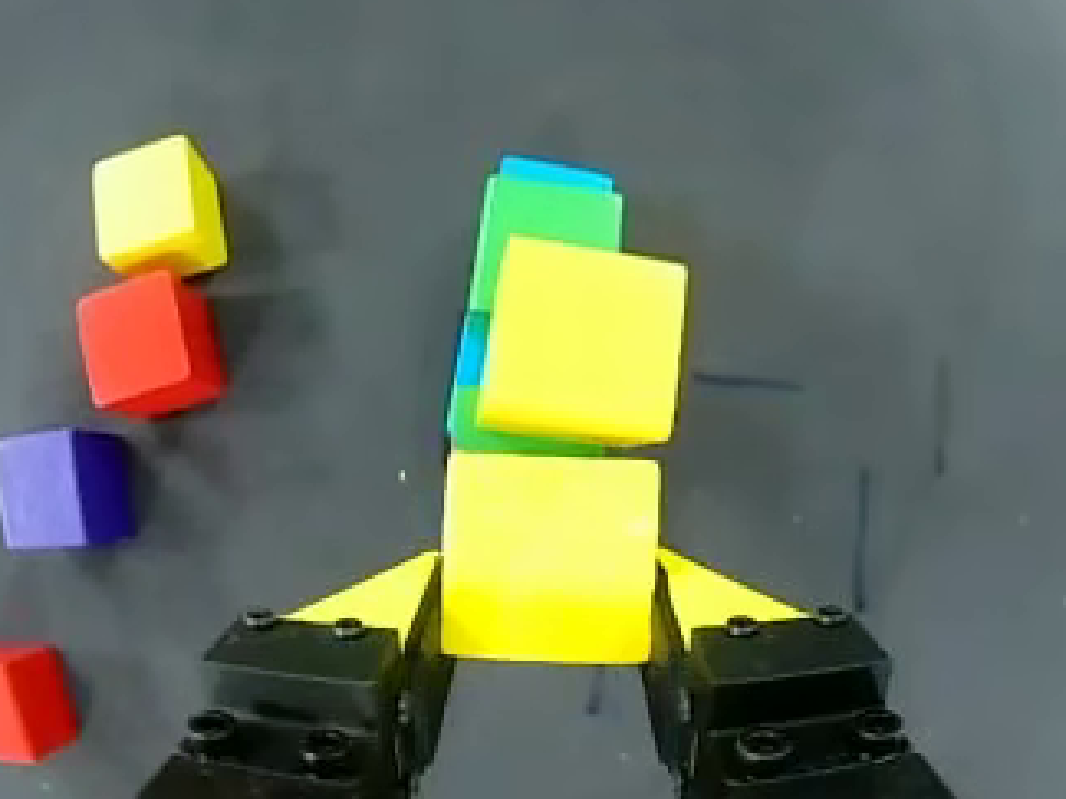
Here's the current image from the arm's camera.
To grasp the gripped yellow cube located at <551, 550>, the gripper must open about 1.2 in.
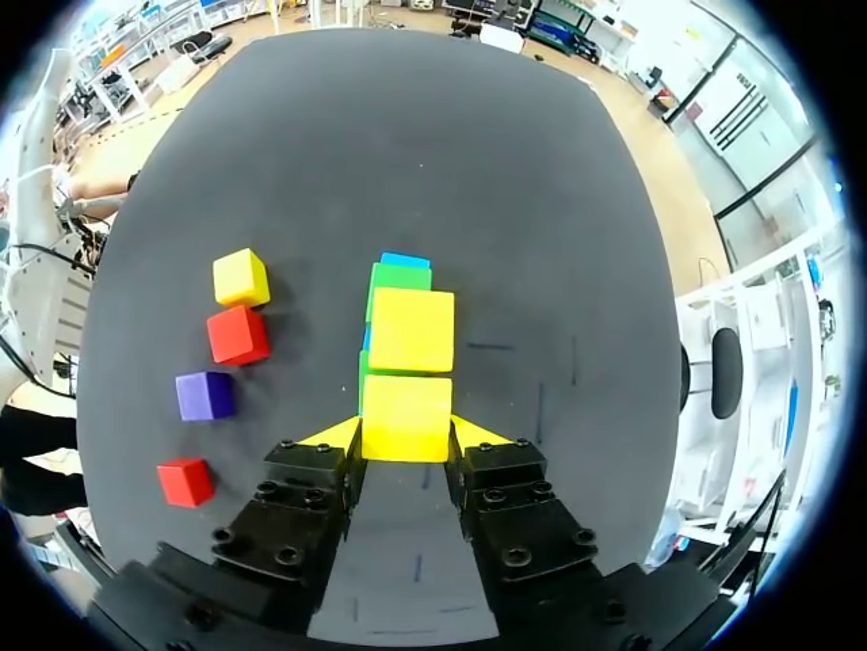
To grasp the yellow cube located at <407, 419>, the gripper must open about 1.2 in.
